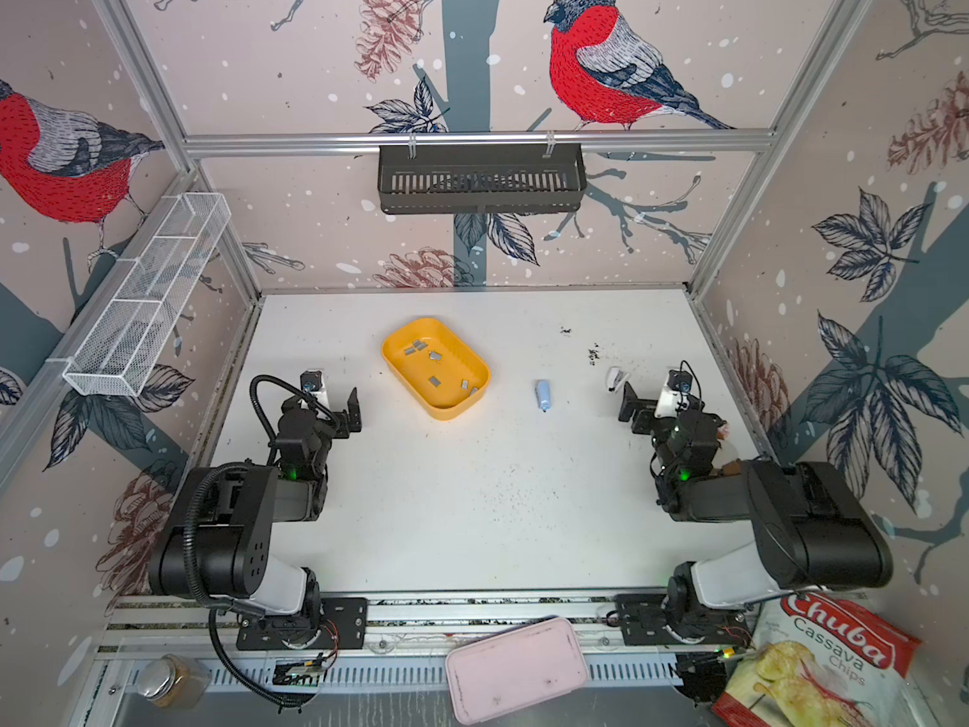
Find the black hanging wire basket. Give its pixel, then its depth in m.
(446, 180), 1.075 m
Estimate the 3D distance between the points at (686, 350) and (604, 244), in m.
0.324
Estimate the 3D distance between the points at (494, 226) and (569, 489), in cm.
62.6
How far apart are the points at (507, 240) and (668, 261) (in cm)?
43.0
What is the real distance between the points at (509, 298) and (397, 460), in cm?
54.4
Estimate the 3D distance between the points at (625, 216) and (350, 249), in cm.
68.4
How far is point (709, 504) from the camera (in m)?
0.633
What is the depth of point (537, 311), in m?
1.206
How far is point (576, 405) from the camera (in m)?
1.011
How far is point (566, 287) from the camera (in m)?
1.275
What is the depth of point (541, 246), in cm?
118.7
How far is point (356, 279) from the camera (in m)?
1.257
